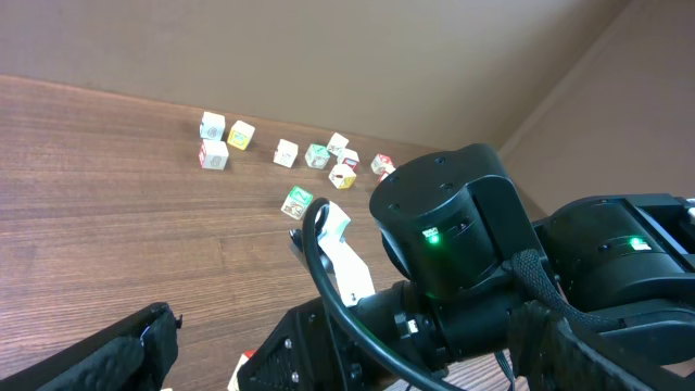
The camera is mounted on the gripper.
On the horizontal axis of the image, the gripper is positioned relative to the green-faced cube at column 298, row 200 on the right.
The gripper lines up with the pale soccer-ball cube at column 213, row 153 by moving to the left.
